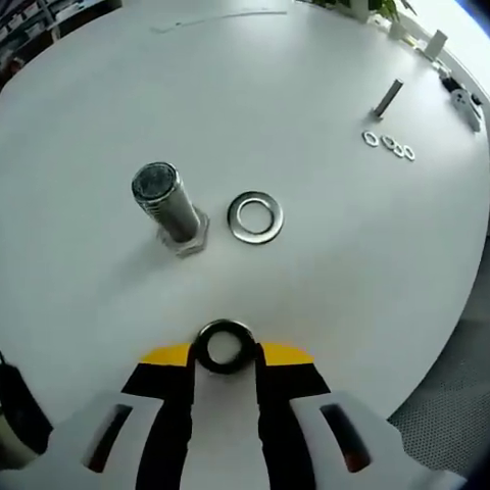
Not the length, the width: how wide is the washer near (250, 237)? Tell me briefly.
The width across the washer near (250, 237) works out to 37 millimeters.
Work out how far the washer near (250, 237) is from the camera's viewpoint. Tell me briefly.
The camera is separated from the washer near (250, 237) by 139 millimeters.
